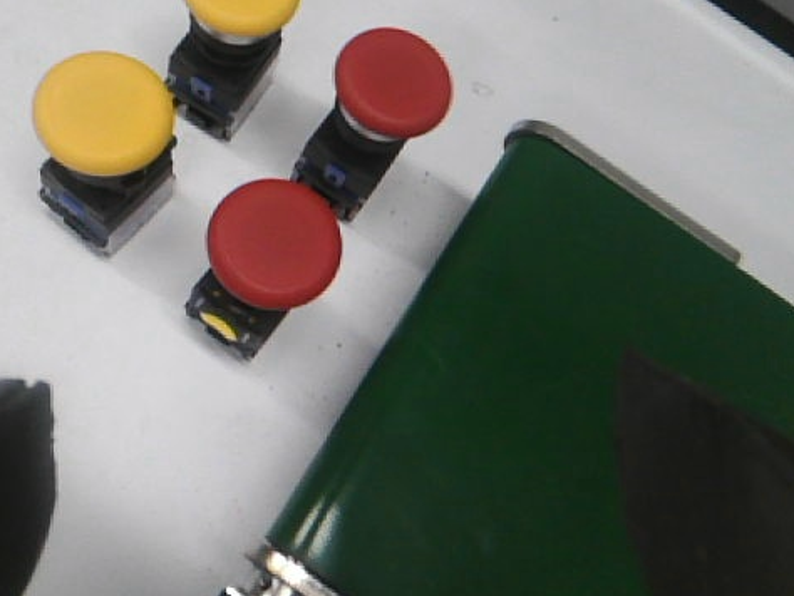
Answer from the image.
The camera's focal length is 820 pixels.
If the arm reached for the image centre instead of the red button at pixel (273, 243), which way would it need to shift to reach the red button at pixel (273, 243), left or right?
Left.
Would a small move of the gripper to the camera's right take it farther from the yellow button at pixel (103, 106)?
Yes.
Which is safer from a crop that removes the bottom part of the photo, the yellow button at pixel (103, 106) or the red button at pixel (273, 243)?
The yellow button.
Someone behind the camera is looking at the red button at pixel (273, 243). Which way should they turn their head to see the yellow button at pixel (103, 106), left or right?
Left.
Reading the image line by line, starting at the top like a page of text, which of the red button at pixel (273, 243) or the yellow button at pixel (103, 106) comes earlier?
The yellow button.
